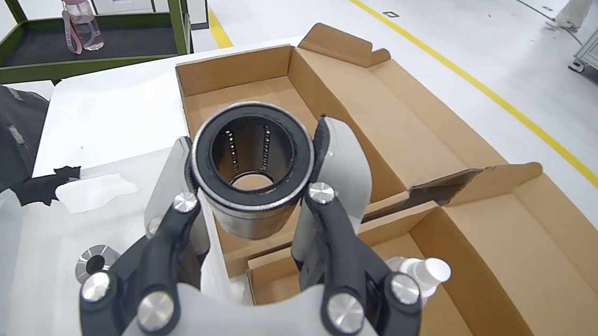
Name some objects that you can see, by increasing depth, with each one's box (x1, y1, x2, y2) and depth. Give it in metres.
- white plastic bottle: [386, 257, 451, 306]; 0.153 m
- metal ring: [75, 244, 120, 284]; 0.244 m
- brown cardboard box: [177, 24, 506, 276]; 0.352 m

